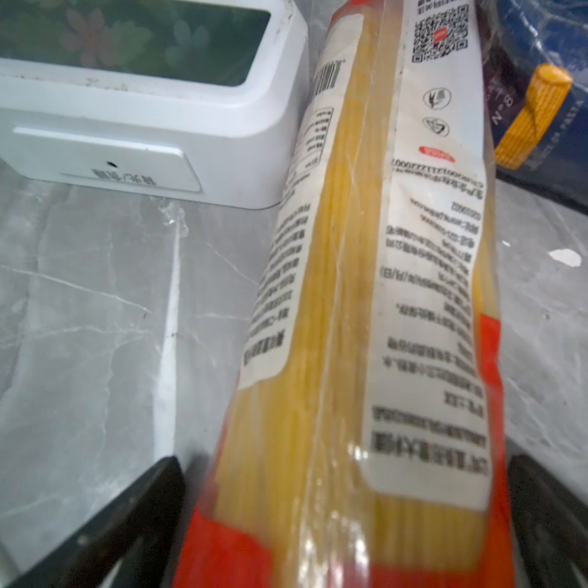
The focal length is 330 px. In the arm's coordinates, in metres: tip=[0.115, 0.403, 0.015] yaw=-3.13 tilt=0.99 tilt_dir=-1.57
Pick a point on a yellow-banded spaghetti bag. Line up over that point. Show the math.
Yellow-banded spaghetti bag: at (356, 488)
Going straight down, the gripper lands at: (338, 471)
Error right in the picture ≈ 0.003 m
Error up in the picture ≈ -0.004 m
Picture right, in the arm's axes = (cos(yaw), sin(yaw)) = (cos(-3.13), sin(-3.13)) = (-1.000, -0.012)
Picture up, in the arm's axes = (-sin(yaw), cos(yaw)) = (0.012, -1.000)
Move = error right · picture right + error up · picture up = 0.003 · (-1.000, -0.012) + (-0.004) · (0.012, -1.000) = (-0.003, 0.004) m
Goal = tip + move = (0.115, 0.403) + (-0.003, 0.004) = (0.112, 0.407) m
Length of the move = √((-0.003)² + 0.004²) = 0.005 m
Lined up before the move (within 0.02 m)? 0.005 < 0.02, so yes
